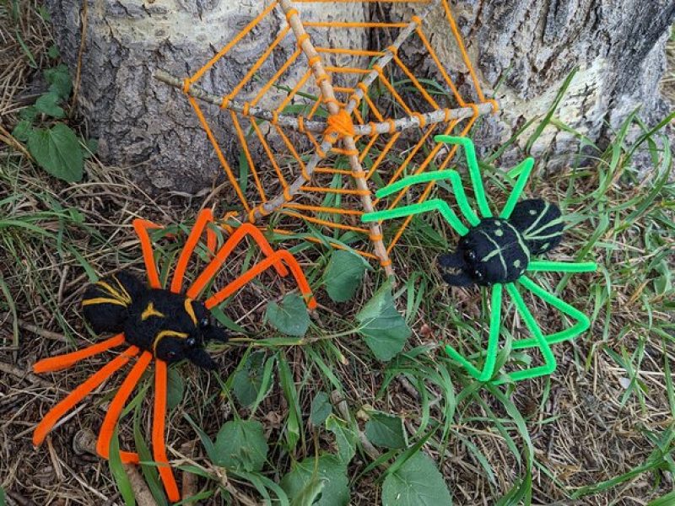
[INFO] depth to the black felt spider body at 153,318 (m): 0.607
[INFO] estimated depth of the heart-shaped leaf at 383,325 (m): 0.640
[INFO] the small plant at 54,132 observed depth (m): 0.703
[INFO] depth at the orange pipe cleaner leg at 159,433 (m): 0.607
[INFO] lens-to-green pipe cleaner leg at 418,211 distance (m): 0.625
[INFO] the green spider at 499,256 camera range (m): 0.604
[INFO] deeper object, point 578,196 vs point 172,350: point 578,196
